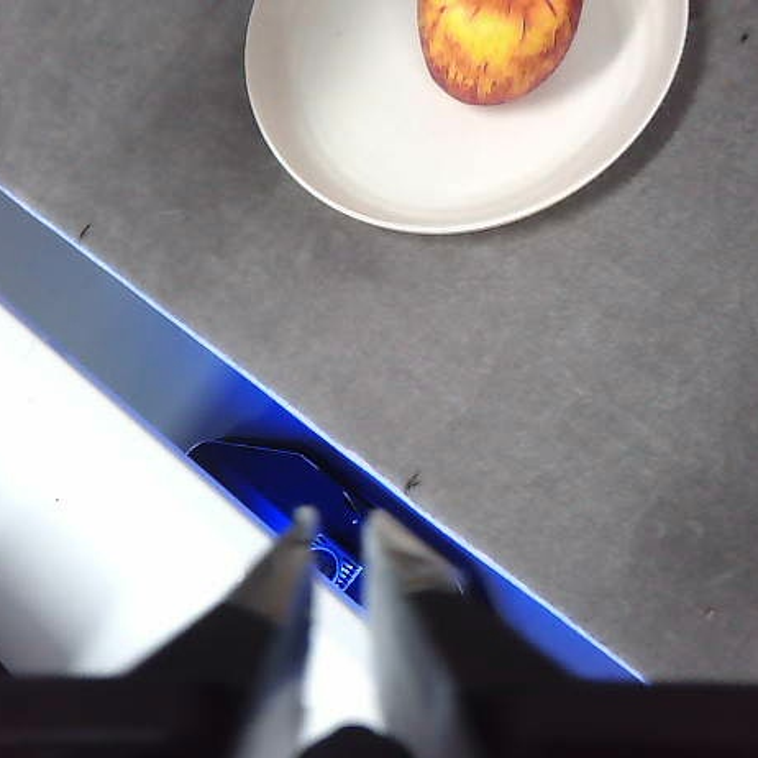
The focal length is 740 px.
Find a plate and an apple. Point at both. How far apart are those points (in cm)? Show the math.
Plate: pixel (353, 115), depth ~ 36.6 cm
Apple: pixel (491, 50), depth ~ 29.7 cm
Gap in the image plane ~ 5.4 cm
Depth gap = 36.6 - 29.7 = 6.9 cm
Straight-line distance = sqrt(gap in the image plane**2 + depth gap**2) = sqrt(5.4**2 + 6.9**2) = 8.8 cm
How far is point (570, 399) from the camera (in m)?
0.318
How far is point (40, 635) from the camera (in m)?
0.353
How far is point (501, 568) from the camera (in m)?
0.311
